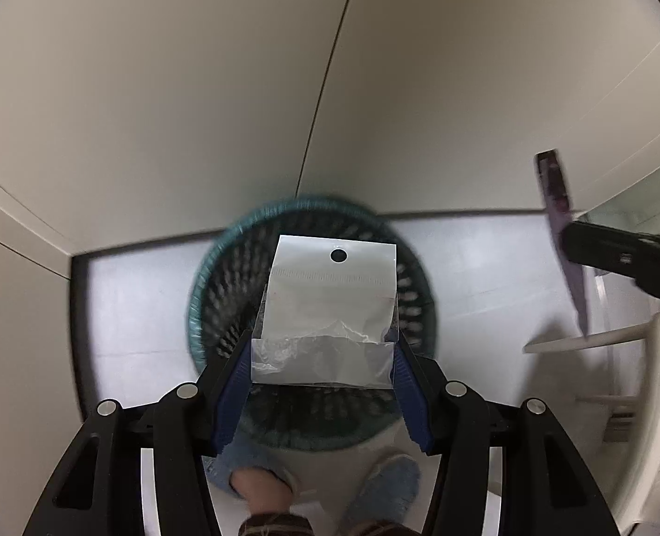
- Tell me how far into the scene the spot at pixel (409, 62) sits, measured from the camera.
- Approximately 0.19m.
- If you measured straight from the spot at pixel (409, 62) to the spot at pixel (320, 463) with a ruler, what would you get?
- Looks like 0.63m.
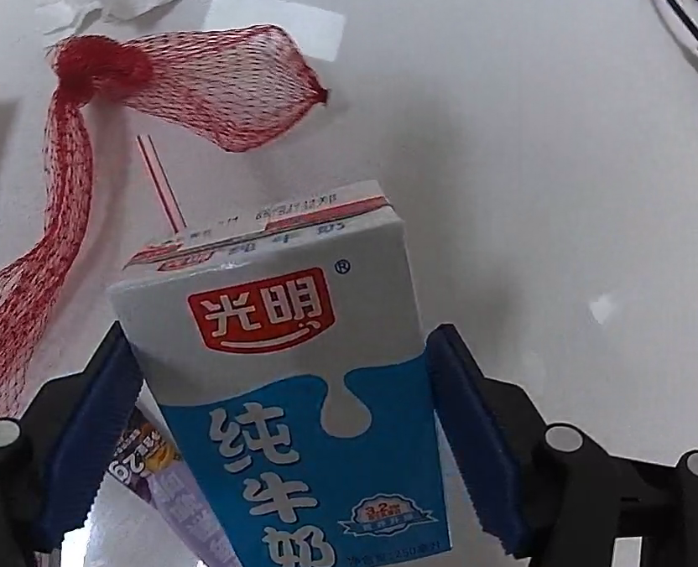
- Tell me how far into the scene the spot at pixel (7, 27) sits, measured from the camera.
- Approximately 0.20m.
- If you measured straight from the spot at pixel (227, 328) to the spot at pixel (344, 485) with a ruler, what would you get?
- Looks like 0.05m.
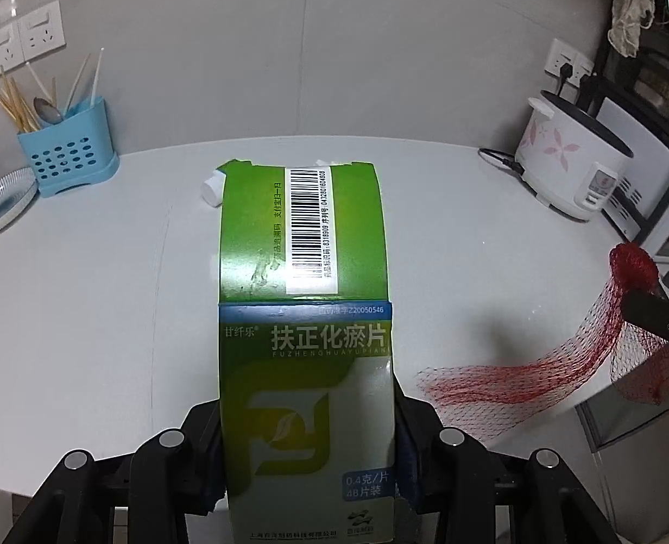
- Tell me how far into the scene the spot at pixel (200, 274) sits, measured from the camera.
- Approximately 0.34m.
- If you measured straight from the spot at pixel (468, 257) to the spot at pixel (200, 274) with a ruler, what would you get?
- Looks like 0.33m.
